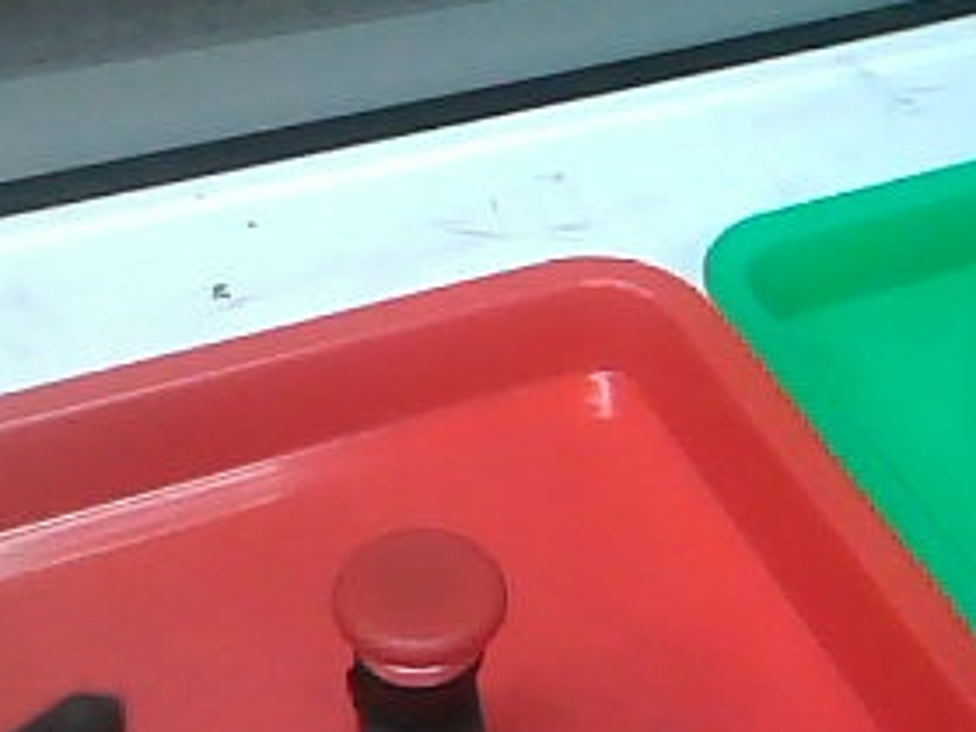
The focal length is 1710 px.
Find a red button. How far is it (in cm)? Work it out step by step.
Pixel: (414, 590)
Opposite edges: (362, 661), (476, 547)
Apparent span = sqrt((476 - 362)^2 + (661 - 547)^2) = 161 px
Real span ≈ 3.6 cm
Depth = focal length * real span / apparent span = 1710 * 3.6 / 161 = 38.2 cm
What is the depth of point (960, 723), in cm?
42.8
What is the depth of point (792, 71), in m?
0.687
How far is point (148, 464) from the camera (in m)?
0.483
